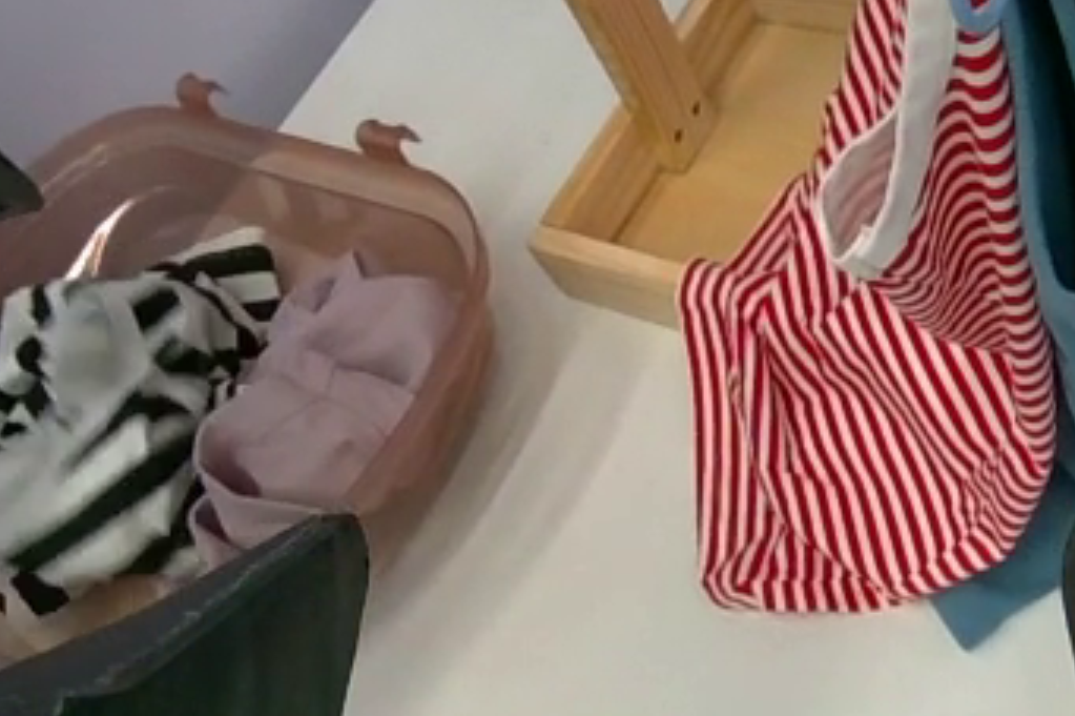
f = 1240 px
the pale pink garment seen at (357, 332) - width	7.1 centimetres.
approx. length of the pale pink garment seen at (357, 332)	17.4 centimetres.
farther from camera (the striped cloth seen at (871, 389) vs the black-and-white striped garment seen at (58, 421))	The black-and-white striped garment.
